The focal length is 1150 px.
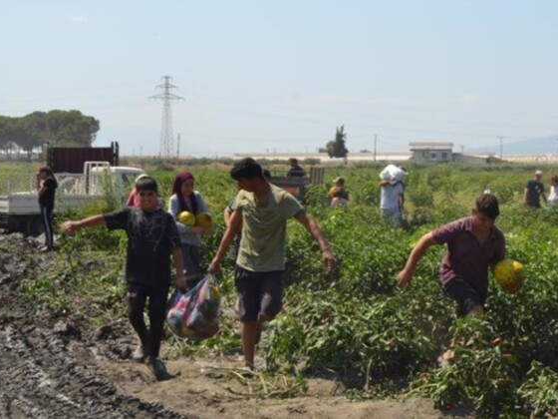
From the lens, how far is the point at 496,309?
849 centimetres

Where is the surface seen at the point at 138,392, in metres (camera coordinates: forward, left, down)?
(8.75, 1.07, 1.39)

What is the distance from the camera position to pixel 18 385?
355 inches

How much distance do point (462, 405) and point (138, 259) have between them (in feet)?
10.3

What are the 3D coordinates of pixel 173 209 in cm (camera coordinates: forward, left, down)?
(1174, 107, 1)

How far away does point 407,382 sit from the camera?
28.1 feet

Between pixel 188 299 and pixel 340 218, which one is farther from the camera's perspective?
pixel 340 218

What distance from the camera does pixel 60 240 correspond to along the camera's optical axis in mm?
19774

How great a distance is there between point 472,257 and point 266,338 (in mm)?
1968

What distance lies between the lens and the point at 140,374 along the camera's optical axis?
31.1 feet

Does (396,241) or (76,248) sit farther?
(76,248)

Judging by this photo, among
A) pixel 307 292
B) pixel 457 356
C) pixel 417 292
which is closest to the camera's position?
pixel 457 356

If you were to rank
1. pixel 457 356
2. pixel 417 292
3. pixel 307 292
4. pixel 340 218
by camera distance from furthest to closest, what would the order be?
1. pixel 340 218
2. pixel 307 292
3. pixel 417 292
4. pixel 457 356

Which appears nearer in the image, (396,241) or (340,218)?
(396,241)

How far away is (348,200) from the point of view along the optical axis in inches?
934

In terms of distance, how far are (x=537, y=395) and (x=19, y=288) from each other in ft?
29.0

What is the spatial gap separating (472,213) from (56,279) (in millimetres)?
7758

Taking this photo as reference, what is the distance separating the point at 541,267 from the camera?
9139mm

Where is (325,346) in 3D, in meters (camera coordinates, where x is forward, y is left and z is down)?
(8.92, -0.36, 1.06)

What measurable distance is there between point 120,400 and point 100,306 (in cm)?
484

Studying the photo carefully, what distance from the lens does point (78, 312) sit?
12.6m

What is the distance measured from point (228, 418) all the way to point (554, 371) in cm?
224

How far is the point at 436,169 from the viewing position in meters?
65.0
